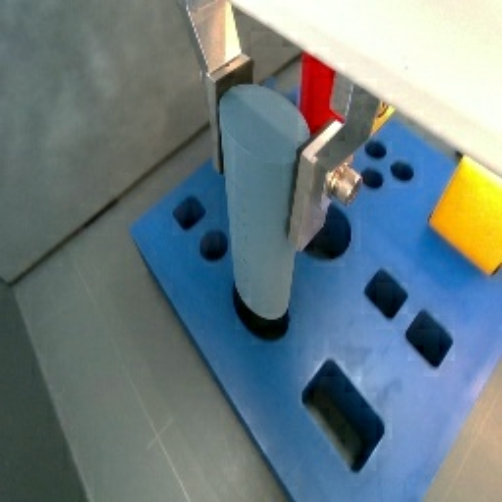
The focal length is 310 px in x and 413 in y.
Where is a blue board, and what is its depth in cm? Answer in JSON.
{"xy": [404, 367], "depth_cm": 18.6}
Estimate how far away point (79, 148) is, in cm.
30.1
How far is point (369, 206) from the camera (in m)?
0.239
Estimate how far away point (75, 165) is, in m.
0.300
